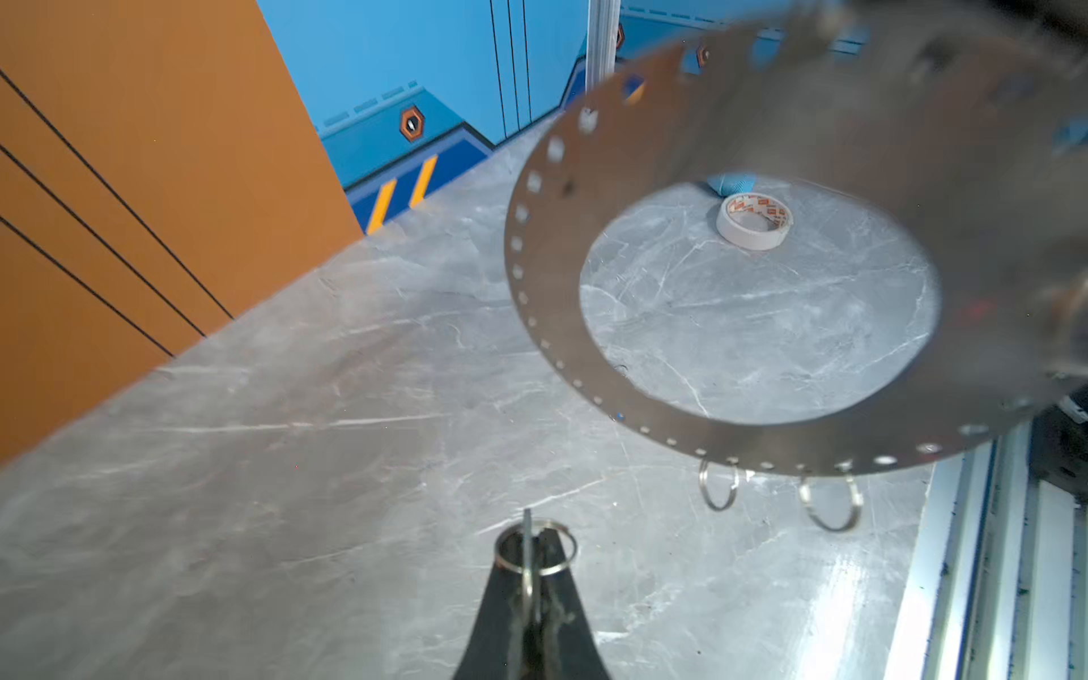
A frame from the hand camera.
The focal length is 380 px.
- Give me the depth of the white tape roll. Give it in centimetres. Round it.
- Its depth is about 55 cm.
